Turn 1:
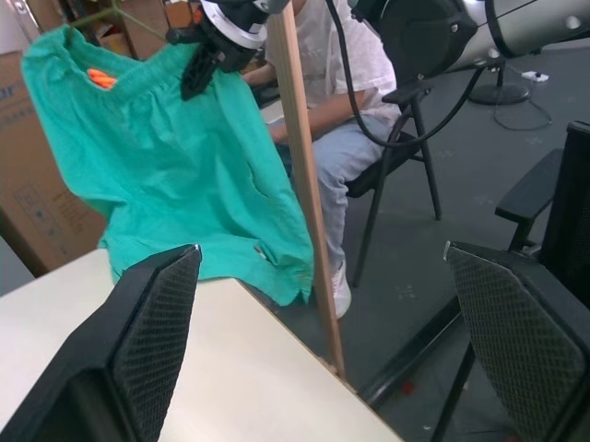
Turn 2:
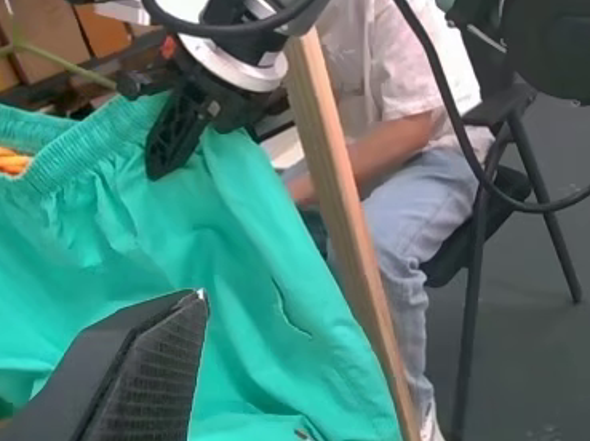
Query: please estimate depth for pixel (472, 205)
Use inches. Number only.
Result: 42.4
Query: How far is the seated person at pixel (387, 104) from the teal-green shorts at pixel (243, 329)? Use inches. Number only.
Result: 25.8
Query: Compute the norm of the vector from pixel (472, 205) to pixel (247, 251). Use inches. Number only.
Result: 29.6
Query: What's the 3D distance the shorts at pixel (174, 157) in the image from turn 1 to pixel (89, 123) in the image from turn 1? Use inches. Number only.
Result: 4.3
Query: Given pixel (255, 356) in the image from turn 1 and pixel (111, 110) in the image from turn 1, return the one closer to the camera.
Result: pixel (255, 356) in the image from turn 1
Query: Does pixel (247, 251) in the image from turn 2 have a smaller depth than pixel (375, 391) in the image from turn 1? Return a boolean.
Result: true
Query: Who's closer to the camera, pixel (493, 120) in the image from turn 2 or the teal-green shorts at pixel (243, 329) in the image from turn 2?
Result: teal-green shorts at pixel (243, 329) in the image from turn 2
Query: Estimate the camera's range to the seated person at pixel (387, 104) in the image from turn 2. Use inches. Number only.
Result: 39.5
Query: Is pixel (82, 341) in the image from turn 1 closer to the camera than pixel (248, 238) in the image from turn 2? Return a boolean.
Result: true
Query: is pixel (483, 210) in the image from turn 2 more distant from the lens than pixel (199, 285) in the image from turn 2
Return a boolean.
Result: true
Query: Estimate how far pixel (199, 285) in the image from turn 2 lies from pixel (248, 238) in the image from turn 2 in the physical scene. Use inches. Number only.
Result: 2.4
